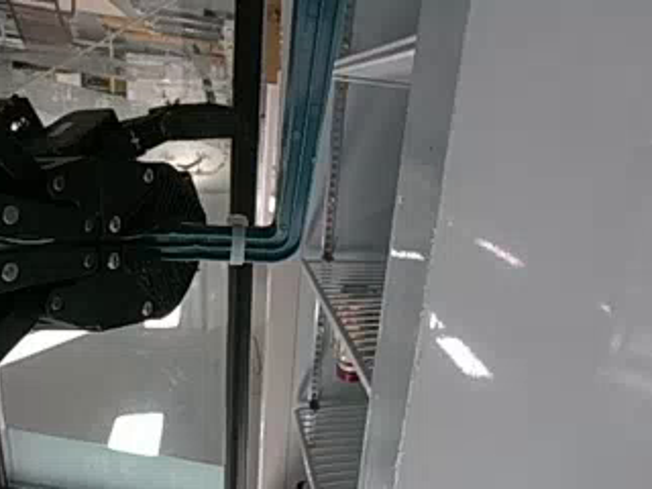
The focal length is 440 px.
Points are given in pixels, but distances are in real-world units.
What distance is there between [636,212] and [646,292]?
0.04m

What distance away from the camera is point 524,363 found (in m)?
0.20

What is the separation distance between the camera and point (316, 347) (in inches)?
30.42

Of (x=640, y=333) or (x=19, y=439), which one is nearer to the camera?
(x=640, y=333)

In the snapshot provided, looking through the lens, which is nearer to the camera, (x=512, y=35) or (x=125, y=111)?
(x=512, y=35)

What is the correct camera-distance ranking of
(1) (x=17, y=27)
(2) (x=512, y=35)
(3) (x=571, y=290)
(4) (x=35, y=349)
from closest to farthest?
(2) (x=512, y=35) < (3) (x=571, y=290) < (1) (x=17, y=27) < (4) (x=35, y=349)

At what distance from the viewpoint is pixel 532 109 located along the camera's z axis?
0.17 m

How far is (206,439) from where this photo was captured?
858 millimetres

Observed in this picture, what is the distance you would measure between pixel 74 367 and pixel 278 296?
42.1 centimetres

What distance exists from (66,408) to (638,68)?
3.276 feet

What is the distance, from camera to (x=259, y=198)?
69.5 centimetres

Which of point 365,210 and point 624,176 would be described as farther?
point 365,210

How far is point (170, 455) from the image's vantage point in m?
0.87

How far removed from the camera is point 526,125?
0.17 meters

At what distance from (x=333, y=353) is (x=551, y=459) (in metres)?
0.57

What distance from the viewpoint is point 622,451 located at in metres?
0.23

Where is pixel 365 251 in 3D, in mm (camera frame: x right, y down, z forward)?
(67, 12, 744)

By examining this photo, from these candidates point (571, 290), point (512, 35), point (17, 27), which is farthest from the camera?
point (17, 27)

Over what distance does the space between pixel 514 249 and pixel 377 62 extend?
25.4 centimetres

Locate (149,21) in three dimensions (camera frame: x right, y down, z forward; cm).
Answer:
(-26.4, -33.5, 66.5)

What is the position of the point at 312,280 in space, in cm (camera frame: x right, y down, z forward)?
(-1.8, 5.0, 61.9)

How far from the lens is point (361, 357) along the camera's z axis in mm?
427

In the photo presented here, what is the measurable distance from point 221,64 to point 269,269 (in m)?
0.33
